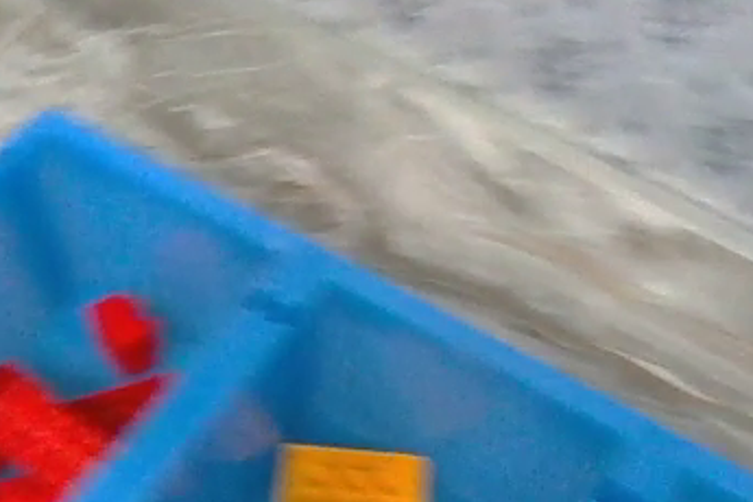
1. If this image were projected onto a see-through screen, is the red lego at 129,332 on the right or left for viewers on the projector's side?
left
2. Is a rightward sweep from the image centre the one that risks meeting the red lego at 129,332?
no
